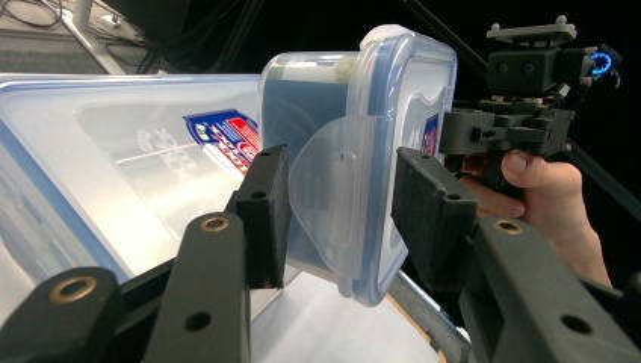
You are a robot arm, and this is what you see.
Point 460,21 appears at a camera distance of 1.040 m.
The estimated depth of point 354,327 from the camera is 0.509 m.
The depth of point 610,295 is 0.066 m.
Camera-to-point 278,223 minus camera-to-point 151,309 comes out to 0.025 m.
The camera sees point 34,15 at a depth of 1.421 m.
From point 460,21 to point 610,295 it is 1.176 m.
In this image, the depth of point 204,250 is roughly 0.067 m.
